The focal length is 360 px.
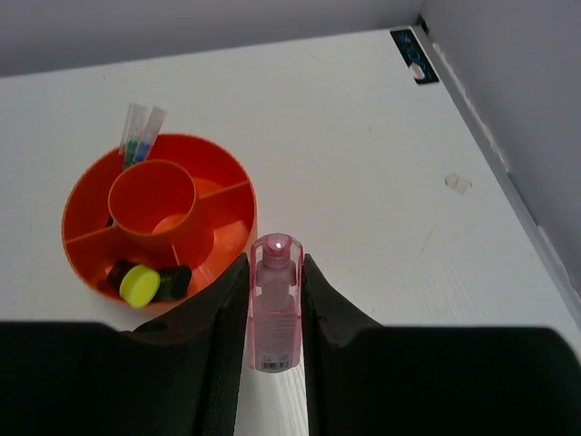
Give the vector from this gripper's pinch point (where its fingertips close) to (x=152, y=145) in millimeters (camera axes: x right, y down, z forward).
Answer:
(-106, -80, 138)

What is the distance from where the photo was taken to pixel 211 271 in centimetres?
33.8

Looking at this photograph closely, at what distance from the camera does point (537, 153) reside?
40.5 centimetres

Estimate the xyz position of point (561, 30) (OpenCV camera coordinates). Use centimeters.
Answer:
(26.9, -19.2, 35.1)

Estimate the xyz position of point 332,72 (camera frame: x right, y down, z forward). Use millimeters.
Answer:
(57, -205, 481)

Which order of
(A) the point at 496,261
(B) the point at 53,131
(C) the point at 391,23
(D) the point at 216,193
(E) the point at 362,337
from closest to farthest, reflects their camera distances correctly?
(E) the point at 362,337 → (D) the point at 216,193 → (A) the point at 496,261 → (B) the point at 53,131 → (C) the point at 391,23

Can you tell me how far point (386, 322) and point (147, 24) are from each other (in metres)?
0.47

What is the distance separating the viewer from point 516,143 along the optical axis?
43.1cm

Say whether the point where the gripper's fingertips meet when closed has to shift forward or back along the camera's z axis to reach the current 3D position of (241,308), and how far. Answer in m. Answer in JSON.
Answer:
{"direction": "back", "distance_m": 0.033}

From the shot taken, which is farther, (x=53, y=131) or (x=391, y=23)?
(x=391, y=23)

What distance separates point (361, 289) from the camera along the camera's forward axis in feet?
1.18

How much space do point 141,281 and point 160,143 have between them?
0.13m

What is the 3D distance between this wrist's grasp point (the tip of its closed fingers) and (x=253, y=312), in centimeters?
2.4

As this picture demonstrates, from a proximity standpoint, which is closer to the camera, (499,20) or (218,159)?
(218,159)

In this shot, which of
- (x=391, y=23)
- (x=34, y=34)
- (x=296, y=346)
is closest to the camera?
(x=296, y=346)

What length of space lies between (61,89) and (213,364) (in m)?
0.49

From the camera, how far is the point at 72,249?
0.26 meters

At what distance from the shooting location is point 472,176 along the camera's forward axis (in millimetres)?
425

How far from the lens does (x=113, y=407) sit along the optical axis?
4.1 cm

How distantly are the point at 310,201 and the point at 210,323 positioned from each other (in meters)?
0.32

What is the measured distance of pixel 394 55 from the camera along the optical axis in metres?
0.50

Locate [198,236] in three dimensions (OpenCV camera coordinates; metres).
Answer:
(-0.076, 0.011, 0.291)

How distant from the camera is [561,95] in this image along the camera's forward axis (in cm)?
36.5

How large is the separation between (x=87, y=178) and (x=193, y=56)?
0.883ft

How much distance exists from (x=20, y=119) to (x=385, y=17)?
20.79 inches

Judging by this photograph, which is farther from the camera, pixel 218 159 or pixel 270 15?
pixel 270 15

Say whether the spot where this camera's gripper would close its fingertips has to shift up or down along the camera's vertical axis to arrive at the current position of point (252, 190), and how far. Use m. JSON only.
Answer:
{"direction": "up", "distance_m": 0.043}
